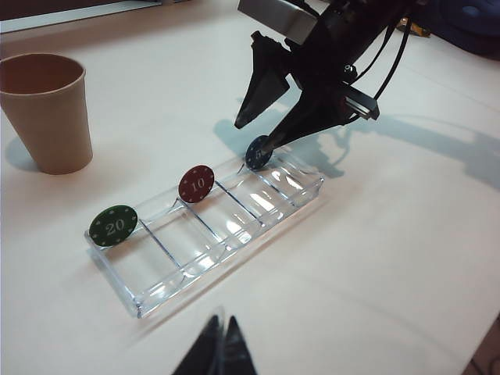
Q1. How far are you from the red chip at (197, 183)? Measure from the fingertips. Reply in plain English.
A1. About 22.9 cm from the red chip at (197, 183).

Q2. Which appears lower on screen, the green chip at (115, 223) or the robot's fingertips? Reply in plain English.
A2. The robot's fingertips are lower in the photo.

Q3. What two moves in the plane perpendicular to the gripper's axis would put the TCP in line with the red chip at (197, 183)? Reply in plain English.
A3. The alignment correction needed for the red chip at (197, 183) in the end effector's frame is 4.6 cm to the left and 7.0 cm down.

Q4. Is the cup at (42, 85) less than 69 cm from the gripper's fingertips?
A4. yes

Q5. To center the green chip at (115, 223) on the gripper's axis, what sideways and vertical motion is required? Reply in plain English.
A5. It's 10.1 cm to the left and 7.7 cm down in the gripper's frame.

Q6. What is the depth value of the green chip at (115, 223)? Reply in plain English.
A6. Close to 27.4 cm.

